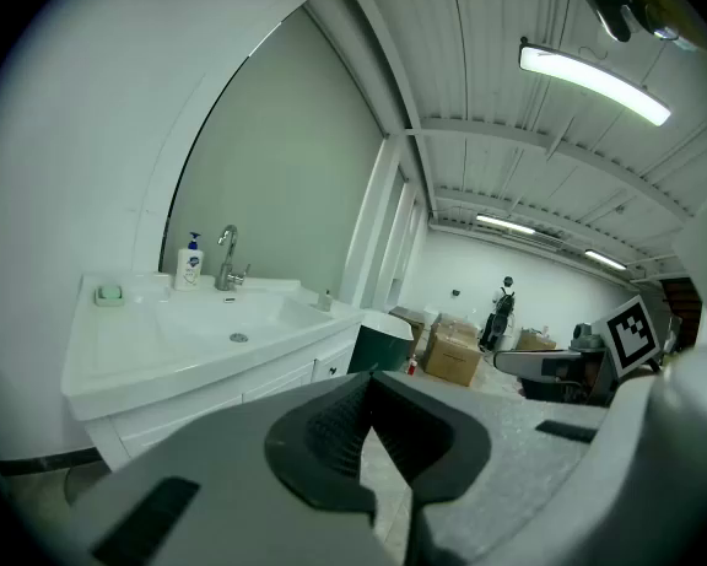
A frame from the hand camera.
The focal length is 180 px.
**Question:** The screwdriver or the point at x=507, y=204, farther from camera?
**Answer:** Not in the image

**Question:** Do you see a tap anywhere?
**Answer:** Yep

